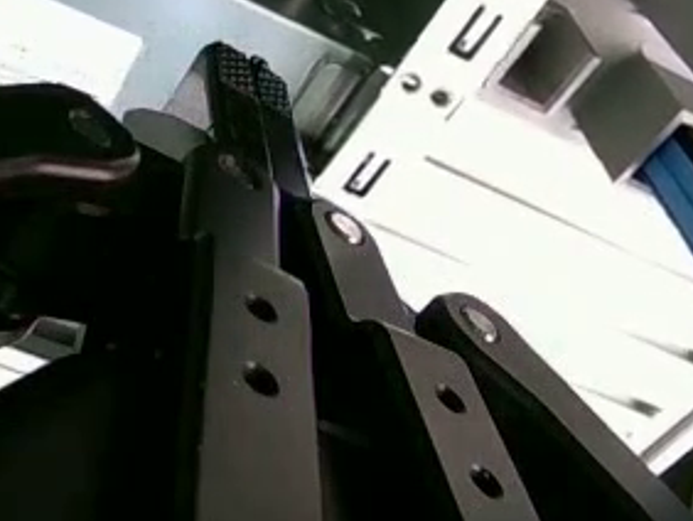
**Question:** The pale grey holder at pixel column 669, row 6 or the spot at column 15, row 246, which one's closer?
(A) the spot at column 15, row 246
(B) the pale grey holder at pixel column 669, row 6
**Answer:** (A) the spot at column 15, row 246

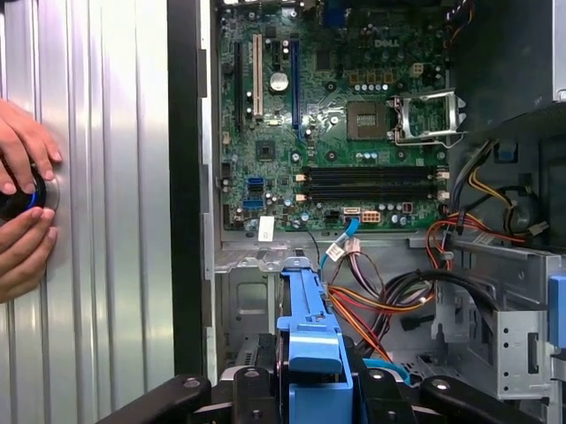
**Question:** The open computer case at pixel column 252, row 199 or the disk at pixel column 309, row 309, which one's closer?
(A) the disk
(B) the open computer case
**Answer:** (A) the disk

